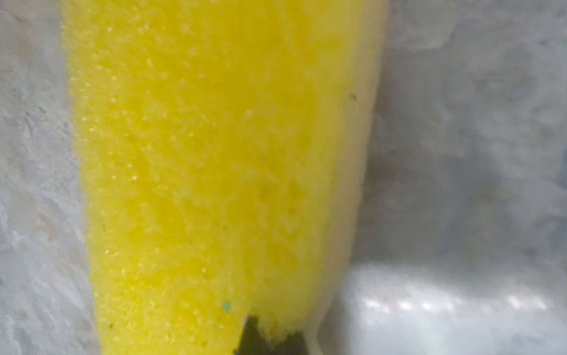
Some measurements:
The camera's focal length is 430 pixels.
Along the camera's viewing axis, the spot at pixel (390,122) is 9 cm out.
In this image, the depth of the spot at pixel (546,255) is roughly 9 cm.
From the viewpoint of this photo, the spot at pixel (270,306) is 9 cm away.
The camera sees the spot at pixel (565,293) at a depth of 9 cm.
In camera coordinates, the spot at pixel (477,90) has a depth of 8 cm.
